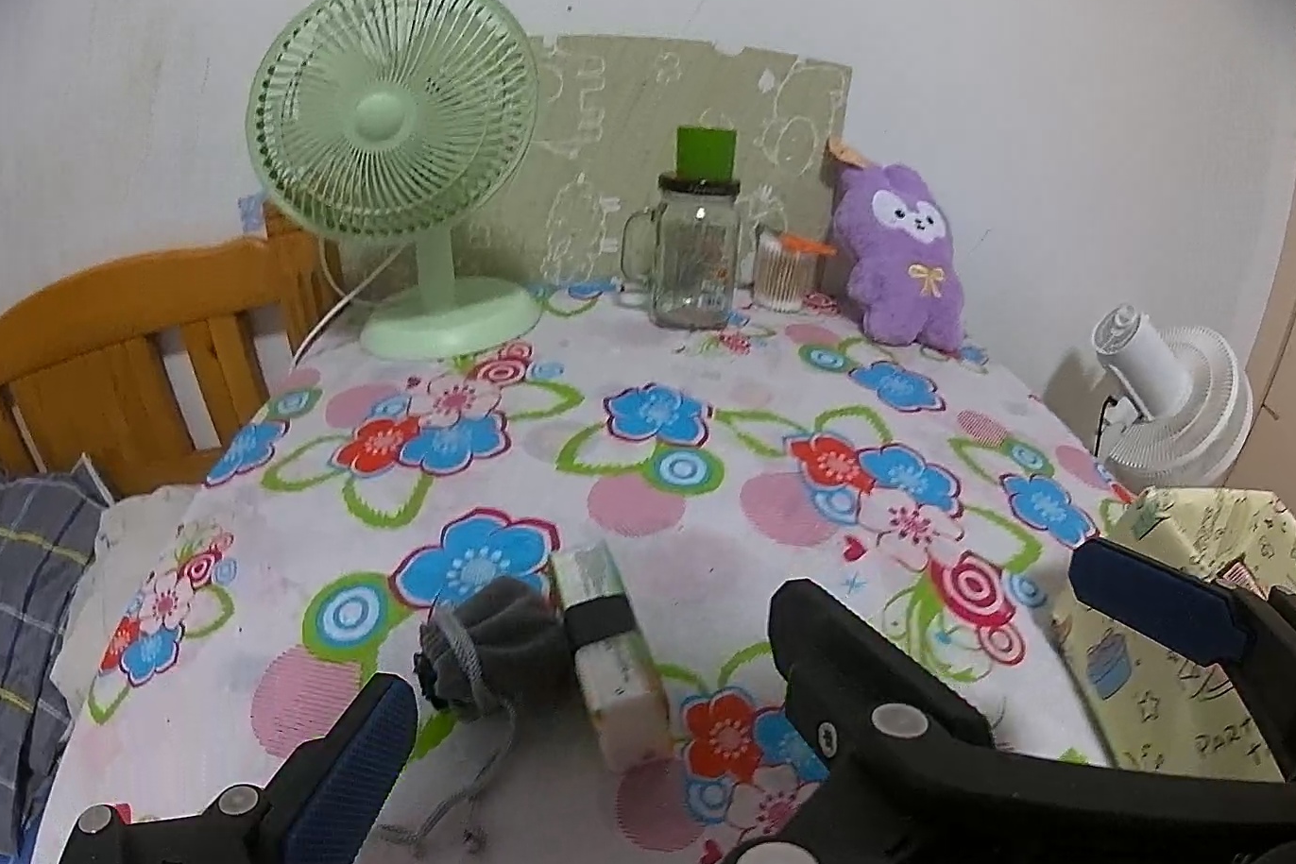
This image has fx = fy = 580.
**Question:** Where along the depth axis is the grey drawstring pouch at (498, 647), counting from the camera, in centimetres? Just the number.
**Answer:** 20.4

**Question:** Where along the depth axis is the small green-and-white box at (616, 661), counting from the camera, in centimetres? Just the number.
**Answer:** 18.0

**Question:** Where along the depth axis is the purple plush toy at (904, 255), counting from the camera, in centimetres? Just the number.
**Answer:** 49.1

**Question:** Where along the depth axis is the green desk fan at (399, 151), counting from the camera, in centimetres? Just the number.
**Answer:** 30.8

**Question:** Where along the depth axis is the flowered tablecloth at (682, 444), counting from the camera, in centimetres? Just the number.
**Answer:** 36.6

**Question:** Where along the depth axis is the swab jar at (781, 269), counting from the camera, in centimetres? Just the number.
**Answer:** 53.8

